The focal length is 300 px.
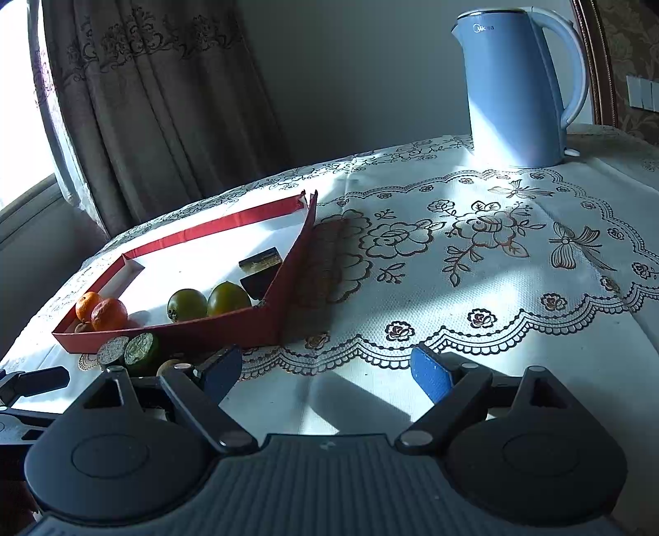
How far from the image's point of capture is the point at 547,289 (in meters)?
0.166

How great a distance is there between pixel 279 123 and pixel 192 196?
54.6cm

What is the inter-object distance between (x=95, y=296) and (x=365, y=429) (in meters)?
0.359

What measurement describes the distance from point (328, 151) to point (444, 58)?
0.616 meters

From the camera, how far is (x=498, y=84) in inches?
11.86

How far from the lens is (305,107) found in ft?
3.738

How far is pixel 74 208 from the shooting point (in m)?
0.714

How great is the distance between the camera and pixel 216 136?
1032 millimetres

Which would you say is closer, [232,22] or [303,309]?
[303,309]

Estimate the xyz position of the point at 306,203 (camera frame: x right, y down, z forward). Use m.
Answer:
(-0.022, -0.079, 0.338)

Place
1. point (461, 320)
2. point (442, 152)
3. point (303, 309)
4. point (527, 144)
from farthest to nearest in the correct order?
point (442, 152)
point (527, 144)
point (303, 309)
point (461, 320)

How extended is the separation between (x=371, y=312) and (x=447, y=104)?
3.354 feet

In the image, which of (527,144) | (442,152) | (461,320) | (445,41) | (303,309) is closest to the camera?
(461,320)

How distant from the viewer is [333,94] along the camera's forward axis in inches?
41.69

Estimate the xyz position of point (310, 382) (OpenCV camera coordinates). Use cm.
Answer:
(-0.9, 6.2, 16.9)

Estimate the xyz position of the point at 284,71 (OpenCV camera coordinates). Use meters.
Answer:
(-0.171, -0.842, 1.072)

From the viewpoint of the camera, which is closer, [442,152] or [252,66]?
[442,152]

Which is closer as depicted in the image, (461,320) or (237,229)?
(461,320)

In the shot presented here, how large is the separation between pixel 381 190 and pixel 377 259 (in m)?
0.162

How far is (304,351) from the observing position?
191 mm

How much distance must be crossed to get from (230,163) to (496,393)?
1.207m

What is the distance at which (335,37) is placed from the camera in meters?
0.912

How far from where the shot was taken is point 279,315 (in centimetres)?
20.9
